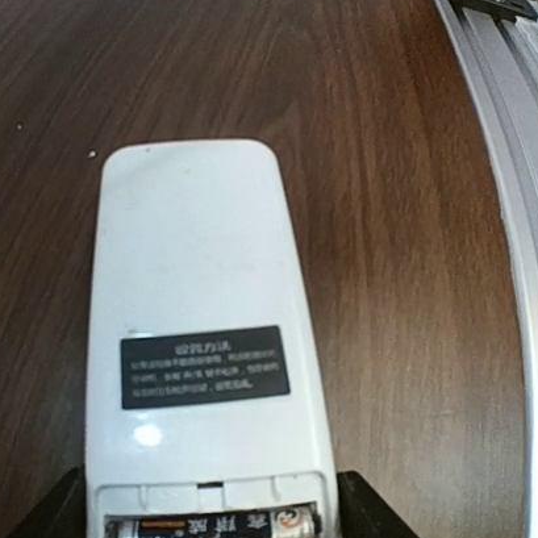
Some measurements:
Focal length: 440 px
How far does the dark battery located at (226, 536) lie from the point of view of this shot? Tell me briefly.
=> About 3 inches.
